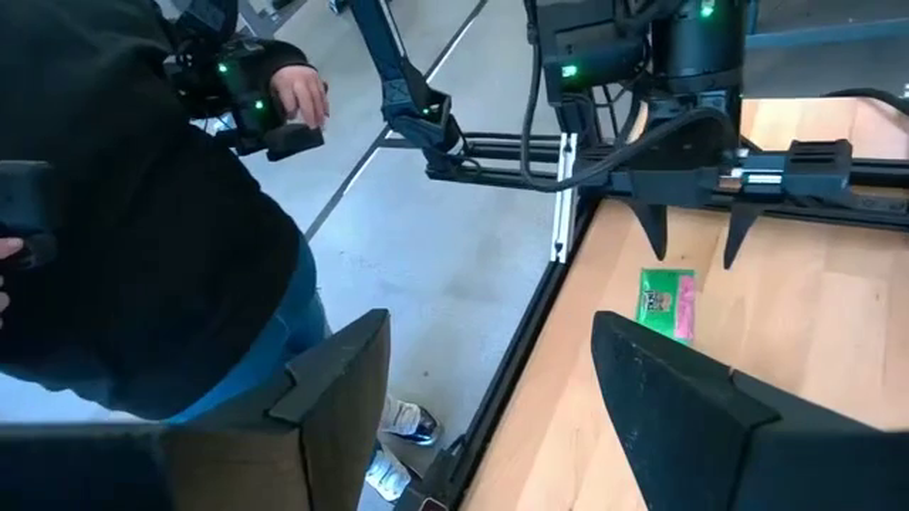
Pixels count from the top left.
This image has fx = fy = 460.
Query: Give me the fingertip distance to the green box near 665,304. Report lengths in cm. No need to be exact. Reply in plain English.
Result: Around 28 centimeters, I'd say.
